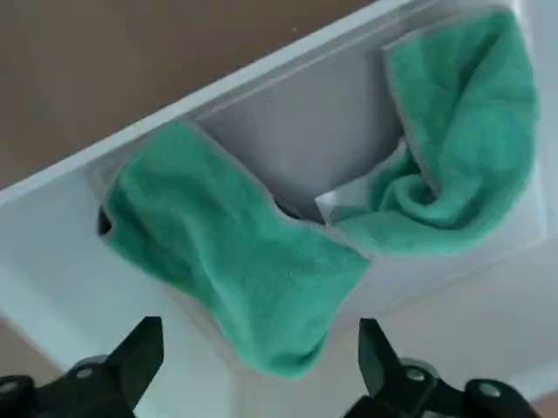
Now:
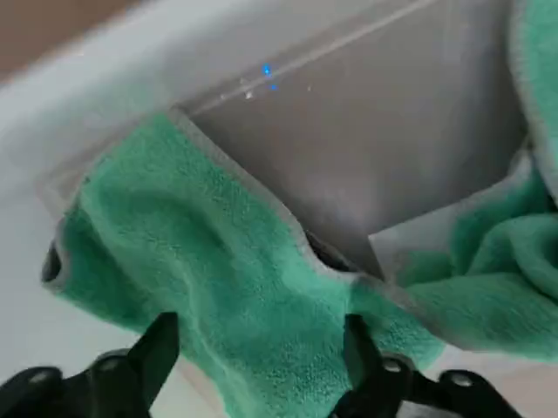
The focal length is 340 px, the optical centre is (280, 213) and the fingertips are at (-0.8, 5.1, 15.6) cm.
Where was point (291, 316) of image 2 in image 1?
[266, 251]
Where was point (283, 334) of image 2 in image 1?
[261, 265]
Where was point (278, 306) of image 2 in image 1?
[257, 247]
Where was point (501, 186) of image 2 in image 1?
[390, 159]
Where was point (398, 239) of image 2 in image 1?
[333, 199]
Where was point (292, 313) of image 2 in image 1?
[266, 250]
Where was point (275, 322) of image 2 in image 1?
[255, 258]
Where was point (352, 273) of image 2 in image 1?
[304, 220]
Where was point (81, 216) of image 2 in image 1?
[119, 191]
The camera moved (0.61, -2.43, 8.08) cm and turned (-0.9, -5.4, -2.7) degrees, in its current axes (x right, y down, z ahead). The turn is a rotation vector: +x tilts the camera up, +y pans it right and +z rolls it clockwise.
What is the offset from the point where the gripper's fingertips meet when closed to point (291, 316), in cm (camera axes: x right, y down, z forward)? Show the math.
Same point in image 1: (266, 251)
Lens distortion: small
Without the rotation = (266, 251) rotated by (0.9, 5.4, 2.7) degrees = (296, 246)
Parallax in y = 246 - 316 = -70 px
Pixels from centre = 246 - 213 = 33 px
Depth = (focal length * move down - pixels from centre * move ahead) / parallax = (340 * (-2.43) - 33 * 8.08) / (-70) = (-826.2 - 266.64) / (-70) = -1092.84 / (-70) = 15.6 cm
Right of the camera = (x - centre x) * depth / focal length = (291 - 280) * 15.6 / 340 = 0.5 cm
Down from the camera = (y - centre y) * depth / focal length = (316 - 213) * 15.6 / 340 = 4.7 cm
From the fingertips = (right, down, depth) - fingertips = (0.5, 4.7, 15.6) - (-0.8, 5.1, 15.6) = (1.3, -0.4, 0.0) cm
Between the fingers? yes
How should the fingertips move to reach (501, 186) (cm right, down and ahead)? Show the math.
Same point in image 1: (390, 159)
Lens distortion: small
Without the rotation = (390, 159) rotated by (0.9, 5.4, 2.7) degrees = (430, 158)
Parallax in x = 430 - 501 = -71 px
Pixels from centre = 430 - 280 = 150 px
Depth = (focal length * move right - pixels from centre * move ahead) / parallax = (340 * 0.61 - 150 * 8.08) / (-71) = (207.4 - 1212) / (-71) = -1004.6 / (-71) = 14.1 cm
Right of the camera = (x - centre x) * depth / focal length = (501 - 280) * 14.1 / 340 = 9.2 cm
Down from the camera = (y - centre y) * depth / focal length = (186 - 213) * 14.1 / 340 = -1.1 cm
From the fingertips = (right, down, depth) - fingertips = (9.2, -1.1, 14.1) - (-0.8, 5.1, 15.6) = (10.0, -6.2, -1.5) cm
Between the fingers? no
